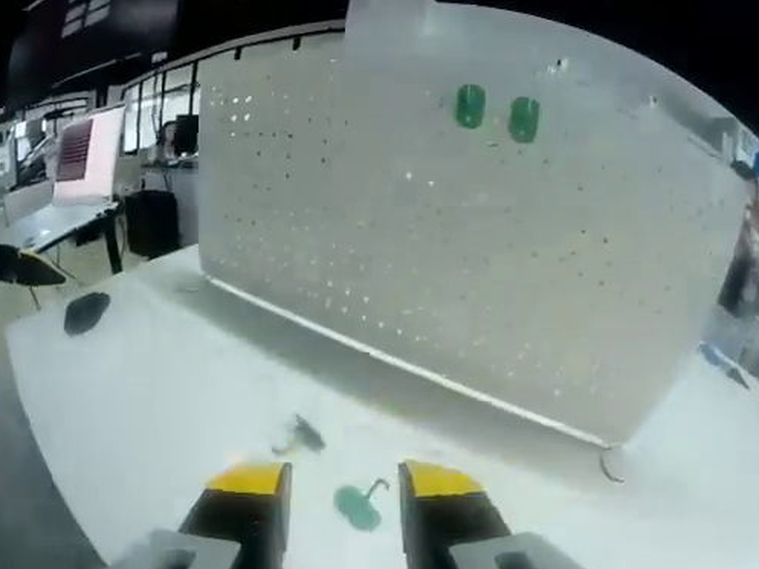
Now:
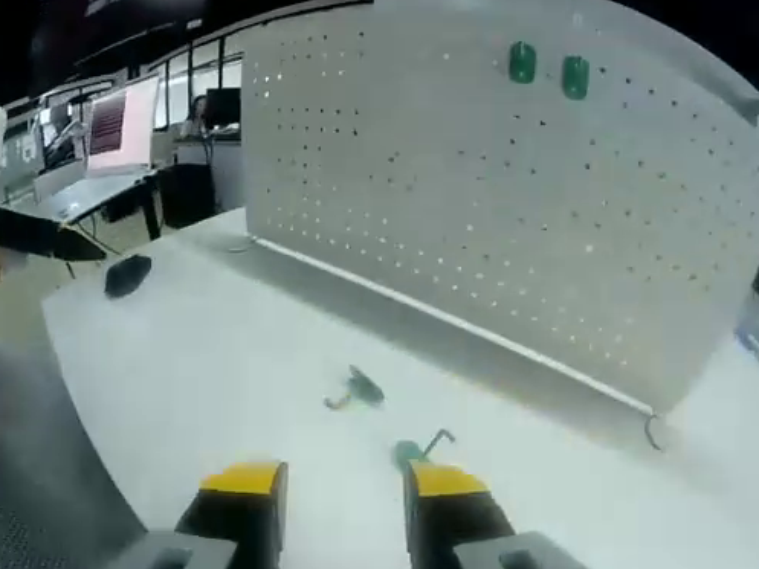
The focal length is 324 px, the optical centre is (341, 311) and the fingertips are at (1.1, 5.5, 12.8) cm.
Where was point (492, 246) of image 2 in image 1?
[439, 288]
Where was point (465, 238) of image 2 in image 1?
[411, 282]
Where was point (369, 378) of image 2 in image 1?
[312, 425]
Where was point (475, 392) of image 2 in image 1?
[418, 436]
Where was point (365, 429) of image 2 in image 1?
[308, 475]
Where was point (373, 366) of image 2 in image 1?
[316, 413]
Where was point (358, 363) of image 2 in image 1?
[302, 410]
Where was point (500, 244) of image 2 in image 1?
[447, 286]
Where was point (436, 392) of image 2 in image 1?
[376, 438]
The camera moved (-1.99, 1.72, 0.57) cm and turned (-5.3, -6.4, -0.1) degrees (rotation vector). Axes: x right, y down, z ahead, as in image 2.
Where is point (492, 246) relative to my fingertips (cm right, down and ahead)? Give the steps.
Same point in image 1: (439, 288)
Lens distortion: too large to triangulate
Depth by eye ≈ 31.0 cm
Right of the camera ≈ 15.9 cm
Down from the camera ≈ -6.9 cm
From the fingertips = (right, down, depth) - fingertips = (15.9, -6.9, 31.0) - (1.1, 5.5, 12.8) = (14.8, -12.4, 18.2) cm
Between the fingers? no
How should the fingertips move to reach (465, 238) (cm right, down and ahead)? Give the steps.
Same point in image 1: (411, 282)
Lens distortion: too large to triangulate
Depth by eye ≈ 32.5 cm
Right of the camera ≈ 13.3 cm
Down from the camera ≈ -7.9 cm
From the fingertips = (right, down, depth) - fingertips = (13.3, -7.9, 32.5) - (1.1, 5.5, 12.8) = (12.2, -13.4, 19.7) cm
Between the fingers? no
